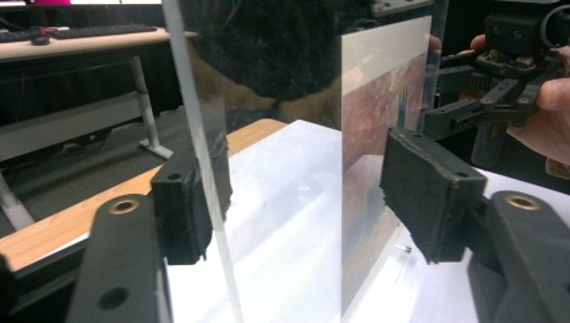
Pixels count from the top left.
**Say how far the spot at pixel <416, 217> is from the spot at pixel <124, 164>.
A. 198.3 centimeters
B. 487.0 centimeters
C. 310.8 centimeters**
A

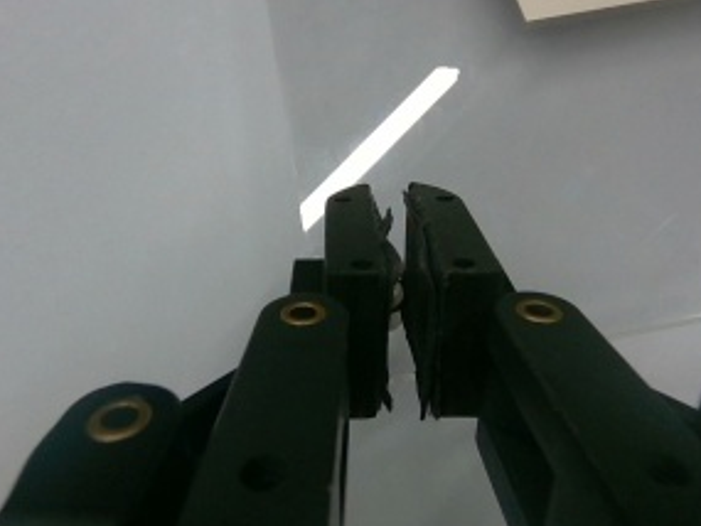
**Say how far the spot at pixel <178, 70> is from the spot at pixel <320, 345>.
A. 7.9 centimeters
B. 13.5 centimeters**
B

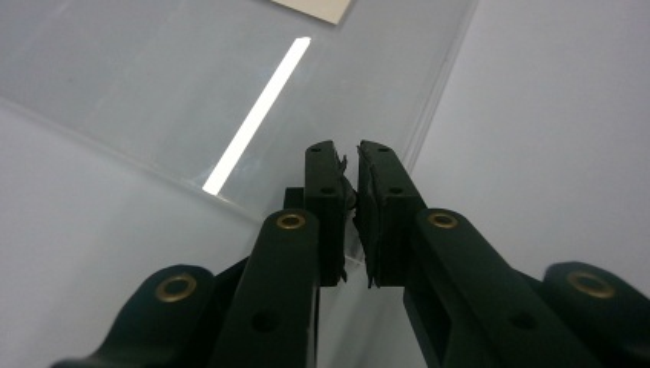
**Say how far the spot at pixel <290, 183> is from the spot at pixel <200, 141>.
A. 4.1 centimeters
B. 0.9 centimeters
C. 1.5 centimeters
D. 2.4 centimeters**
A

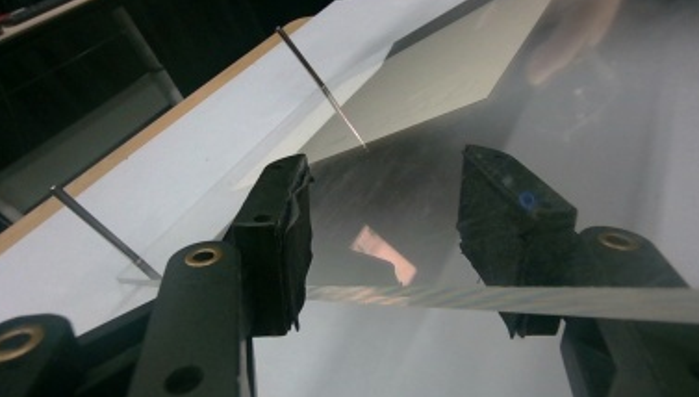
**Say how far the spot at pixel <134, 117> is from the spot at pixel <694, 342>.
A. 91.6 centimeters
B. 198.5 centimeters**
B

